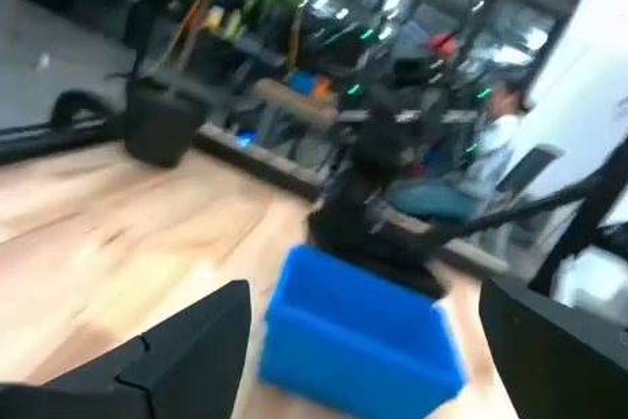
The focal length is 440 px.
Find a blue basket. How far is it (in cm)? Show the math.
Location: (362, 354)
Opposite edges: (269, 306), (463, 385)
Size in the image = √((463 - 269)² + (385 - 306)²) = 209 px
True size ≈ 14.6 cm
Distance = focal length × true size / size in the image = 440 × 14.6 / 209 = 30.7 cm
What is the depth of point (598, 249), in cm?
79.7
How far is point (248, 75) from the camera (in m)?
4.36
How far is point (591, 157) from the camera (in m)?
4.56
